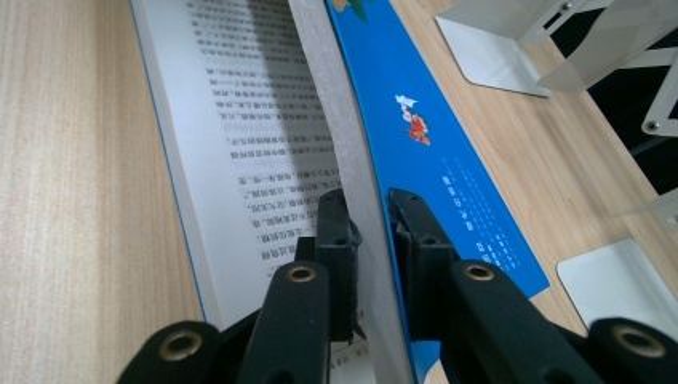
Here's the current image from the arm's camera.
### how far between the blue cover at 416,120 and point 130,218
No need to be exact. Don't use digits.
fifteen centimetres

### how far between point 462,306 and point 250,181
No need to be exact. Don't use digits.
twelve centimetres

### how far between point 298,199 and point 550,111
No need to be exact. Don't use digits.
thirty-two centimetres

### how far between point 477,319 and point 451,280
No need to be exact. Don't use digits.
one centimetre

